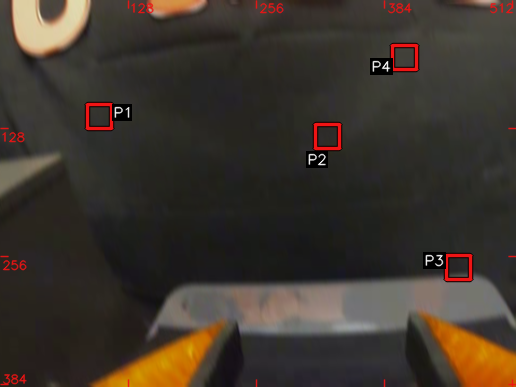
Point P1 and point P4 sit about 65.2 centimeters from each other.
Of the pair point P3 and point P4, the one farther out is point P3.
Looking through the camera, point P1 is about 70.3 centimeters away.
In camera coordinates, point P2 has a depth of 65.8 centimeters.
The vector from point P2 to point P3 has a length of 54.0 centimeters.
